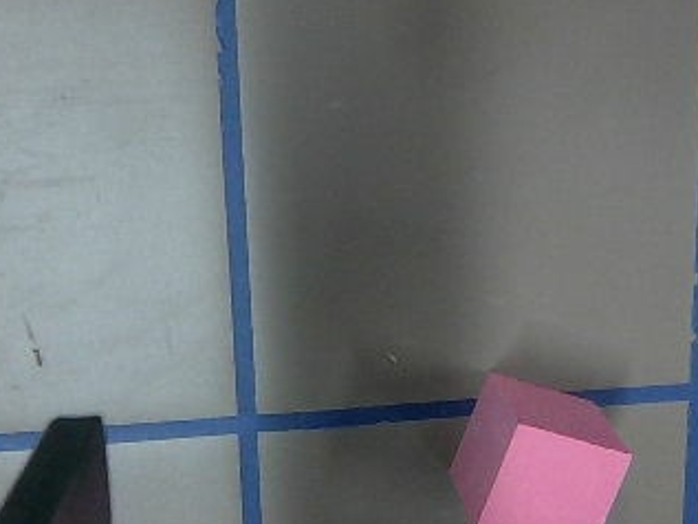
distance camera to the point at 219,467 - 541 mm.
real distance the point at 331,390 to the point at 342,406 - 10 mm.
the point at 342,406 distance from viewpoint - 538 mm.
